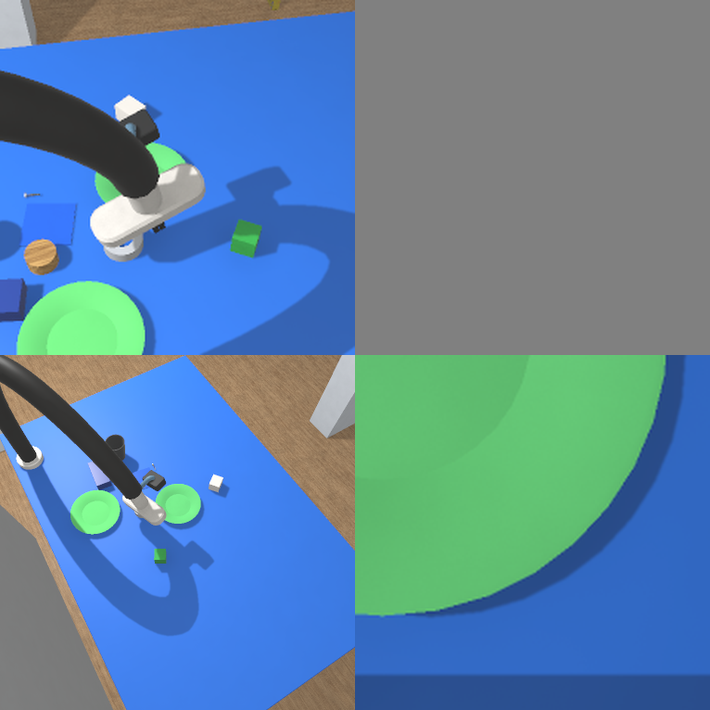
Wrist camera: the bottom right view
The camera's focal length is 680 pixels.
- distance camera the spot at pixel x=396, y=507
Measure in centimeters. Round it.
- 17 centimeters.
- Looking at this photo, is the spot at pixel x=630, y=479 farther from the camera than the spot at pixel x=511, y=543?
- Yes
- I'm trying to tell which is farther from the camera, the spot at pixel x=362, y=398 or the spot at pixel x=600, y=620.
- The spot at pixel x=600, y=620, I'd say.
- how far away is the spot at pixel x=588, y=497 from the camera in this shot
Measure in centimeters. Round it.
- Maybe 18 centimeters.
